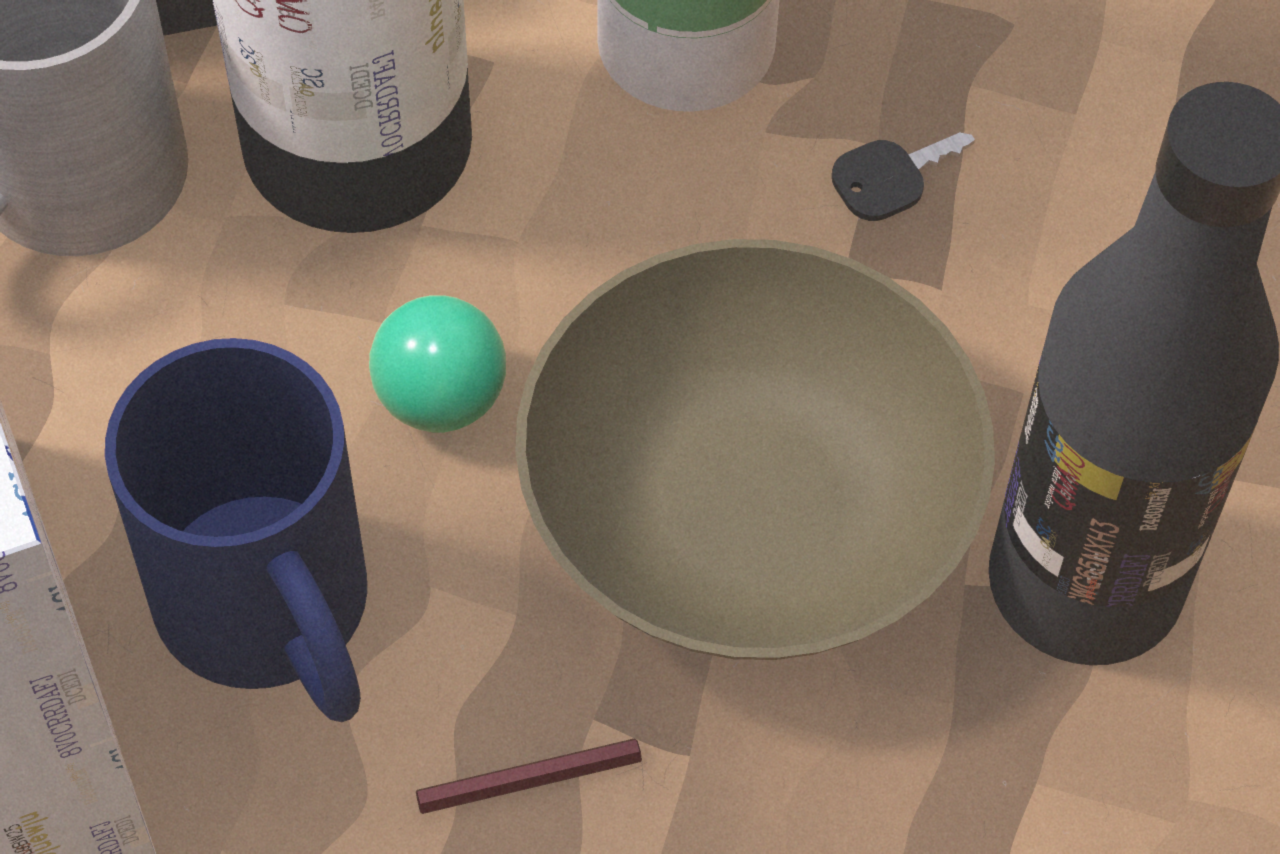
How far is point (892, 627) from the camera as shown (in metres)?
0.872

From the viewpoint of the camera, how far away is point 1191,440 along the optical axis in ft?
2.452

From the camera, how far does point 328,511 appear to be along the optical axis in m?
0.797

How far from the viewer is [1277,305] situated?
93.0 centimetres

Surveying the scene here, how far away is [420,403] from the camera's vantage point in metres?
0.874

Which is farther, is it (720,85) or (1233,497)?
(720,85)

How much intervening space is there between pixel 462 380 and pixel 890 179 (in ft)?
0.552

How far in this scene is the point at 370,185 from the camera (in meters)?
0.917

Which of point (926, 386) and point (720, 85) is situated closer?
point (926, 386)

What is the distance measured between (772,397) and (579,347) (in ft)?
0.216

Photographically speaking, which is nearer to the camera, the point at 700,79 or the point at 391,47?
the point at 391,47

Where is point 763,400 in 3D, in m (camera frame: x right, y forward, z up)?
(0.038, 0.905, 0.008)

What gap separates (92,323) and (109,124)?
7.2 cm

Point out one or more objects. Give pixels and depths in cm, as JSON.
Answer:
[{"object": "key", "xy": [888, 175], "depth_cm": 94.8}]

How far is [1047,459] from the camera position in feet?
2.585

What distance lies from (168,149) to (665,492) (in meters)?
0.194

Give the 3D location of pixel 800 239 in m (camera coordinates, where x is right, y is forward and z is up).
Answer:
(0.052, 0.940, 0.061)

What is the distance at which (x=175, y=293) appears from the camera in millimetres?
927
